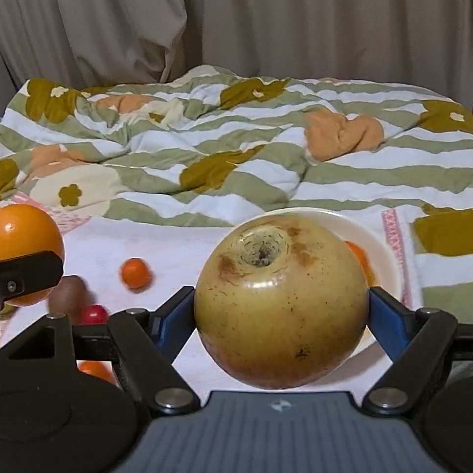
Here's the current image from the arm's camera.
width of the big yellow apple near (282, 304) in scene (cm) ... 6
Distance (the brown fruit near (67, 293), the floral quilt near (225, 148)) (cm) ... 67
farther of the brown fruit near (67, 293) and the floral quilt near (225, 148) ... floral quilt
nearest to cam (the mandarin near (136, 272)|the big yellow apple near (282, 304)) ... big yellow apple
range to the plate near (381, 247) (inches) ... 15
